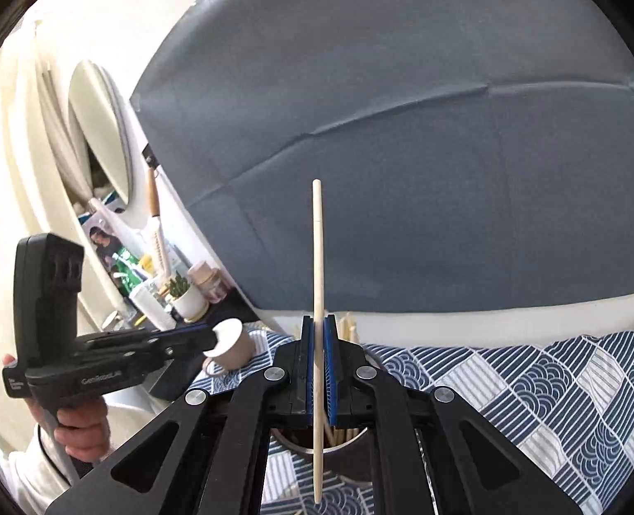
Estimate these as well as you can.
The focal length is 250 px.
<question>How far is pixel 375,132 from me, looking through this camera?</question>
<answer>approx. 24.9 cm</answer>
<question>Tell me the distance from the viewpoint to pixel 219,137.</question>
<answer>approx. 34.7 cm</answer>
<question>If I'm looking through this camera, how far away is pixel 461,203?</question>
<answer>approx. 25.2 cm</answer>
